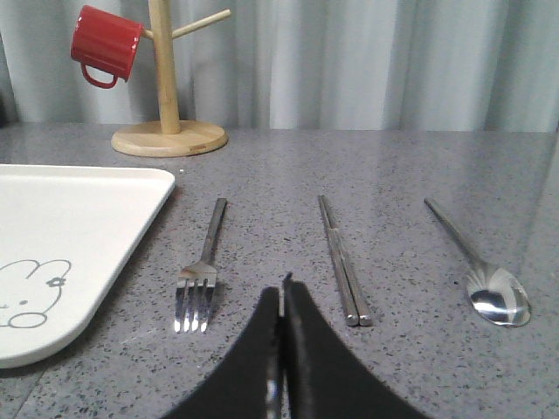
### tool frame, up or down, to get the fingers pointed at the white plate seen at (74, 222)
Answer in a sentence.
In gripper coordinates, pointing straight at the white plate seen at (74, 222) requires the gripper to move down.

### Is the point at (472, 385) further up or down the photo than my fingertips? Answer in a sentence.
The point at (472, 385) is further down in the photo.

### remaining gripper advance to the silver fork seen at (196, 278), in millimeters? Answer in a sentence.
The axial distance from the jaws to the silver fork seen at (196, 278) is 136 millimeters.

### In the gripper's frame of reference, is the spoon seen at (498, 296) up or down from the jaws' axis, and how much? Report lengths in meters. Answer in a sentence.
For the arm to point straight at the spoon seen at (498, 296), its up/down shift in the tool frame is 0.083 meters down.

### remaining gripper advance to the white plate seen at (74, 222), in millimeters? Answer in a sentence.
The axial distance from the jaws to the white plate seen at (74, 222) is 232 millimeters.

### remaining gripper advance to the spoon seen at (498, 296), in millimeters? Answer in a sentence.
The axial distance from the jaws to the spoon seen at (498, 296) is 139 millimeters.

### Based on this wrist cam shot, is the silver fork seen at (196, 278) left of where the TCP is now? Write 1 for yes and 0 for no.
1

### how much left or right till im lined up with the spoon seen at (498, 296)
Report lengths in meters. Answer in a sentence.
Seen from the wrist camera, the spoon seen at (498, 296) is offset from the fingertips by 0.136 meters to the right.

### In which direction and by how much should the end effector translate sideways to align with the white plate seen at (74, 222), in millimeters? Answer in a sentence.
The off-center distance of the white plate seen at (74, 222) from the gripper centerline is 173 millimeters to the left.

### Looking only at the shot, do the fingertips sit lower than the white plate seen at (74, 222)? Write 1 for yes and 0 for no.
1.

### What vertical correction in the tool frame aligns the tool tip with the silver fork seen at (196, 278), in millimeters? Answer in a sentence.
The TCP, moving up or down in gripper coordinates to center on the silver fork seen at (196, 278), needs to go 70 millimeters down.

